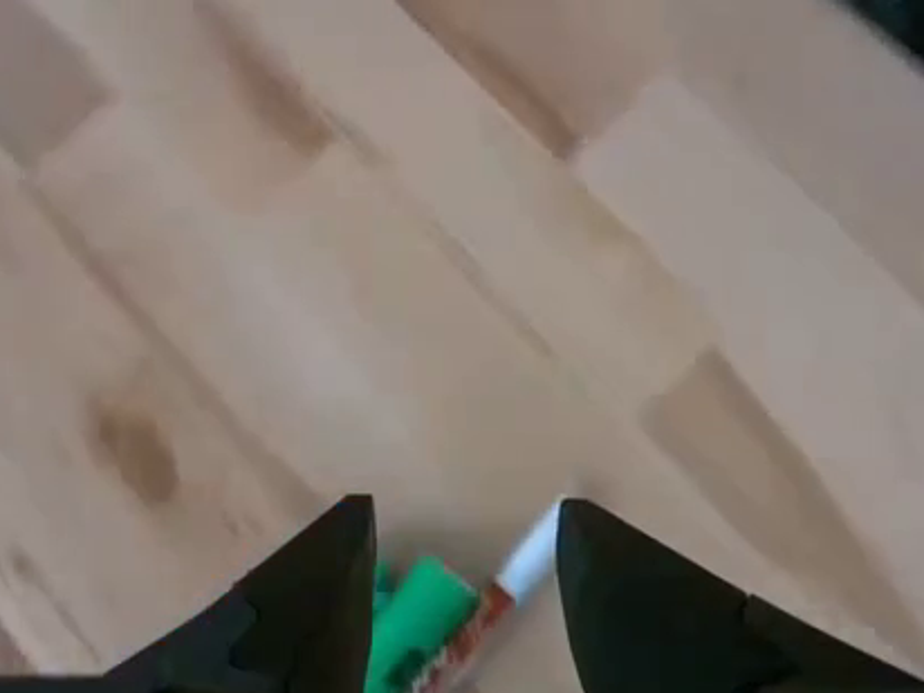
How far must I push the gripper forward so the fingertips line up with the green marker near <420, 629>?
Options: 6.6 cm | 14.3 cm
6.6 cm
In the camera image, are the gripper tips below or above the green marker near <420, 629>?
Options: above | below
above
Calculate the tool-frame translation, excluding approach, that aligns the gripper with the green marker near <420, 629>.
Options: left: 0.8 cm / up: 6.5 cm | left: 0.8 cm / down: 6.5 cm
left: 0.8 cm / down: 6.5 cm
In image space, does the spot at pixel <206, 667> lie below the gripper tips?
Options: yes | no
yes
